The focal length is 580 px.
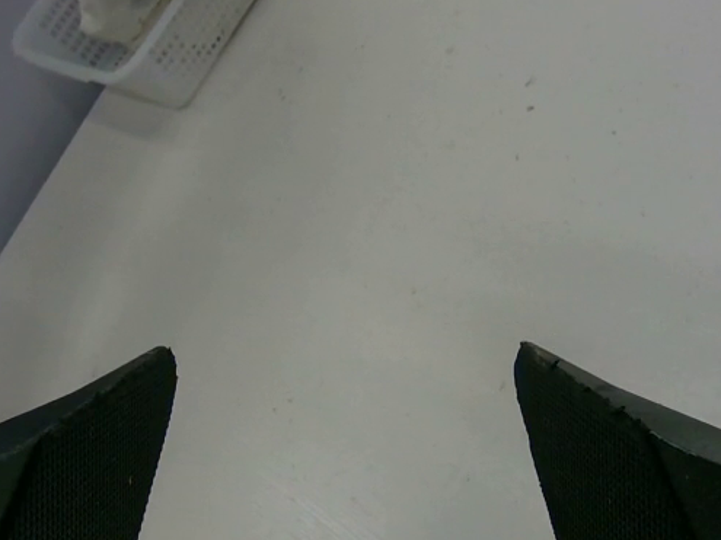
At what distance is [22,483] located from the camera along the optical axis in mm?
80

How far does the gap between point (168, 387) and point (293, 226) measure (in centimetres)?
39.3

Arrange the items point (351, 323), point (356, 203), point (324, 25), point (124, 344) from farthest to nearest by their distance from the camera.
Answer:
point (324, 25) → point (124, 344) → point (356, 203) → point (351, 323)

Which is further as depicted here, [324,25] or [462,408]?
[324,25]

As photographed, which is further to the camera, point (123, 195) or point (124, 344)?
point (123, 195)

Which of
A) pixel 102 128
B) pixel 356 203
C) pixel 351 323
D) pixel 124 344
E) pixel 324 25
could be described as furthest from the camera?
pixel 102 128

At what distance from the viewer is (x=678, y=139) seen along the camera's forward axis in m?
0.414

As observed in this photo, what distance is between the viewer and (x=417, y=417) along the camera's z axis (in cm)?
41.4

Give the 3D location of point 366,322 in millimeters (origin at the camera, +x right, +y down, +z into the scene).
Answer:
(4, 42, 460)

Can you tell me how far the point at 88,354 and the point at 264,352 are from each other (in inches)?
8.47

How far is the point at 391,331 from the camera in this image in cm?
44.8

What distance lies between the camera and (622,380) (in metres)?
0.369

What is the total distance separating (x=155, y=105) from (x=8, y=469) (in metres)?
0.686

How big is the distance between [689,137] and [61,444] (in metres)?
0.445

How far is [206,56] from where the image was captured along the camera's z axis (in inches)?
25.36

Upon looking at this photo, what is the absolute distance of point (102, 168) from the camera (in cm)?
68.7

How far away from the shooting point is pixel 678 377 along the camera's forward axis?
1.170ft

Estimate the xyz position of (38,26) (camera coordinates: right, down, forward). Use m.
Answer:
(-0.396, -0.299, 0.693)

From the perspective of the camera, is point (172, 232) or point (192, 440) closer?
point (192, 440)

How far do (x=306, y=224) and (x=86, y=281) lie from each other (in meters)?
0.274

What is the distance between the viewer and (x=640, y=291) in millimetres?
385

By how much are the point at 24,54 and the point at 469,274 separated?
59.3 centimetres

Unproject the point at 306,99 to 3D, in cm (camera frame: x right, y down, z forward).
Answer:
(-5.5, -17.4, 58.6)
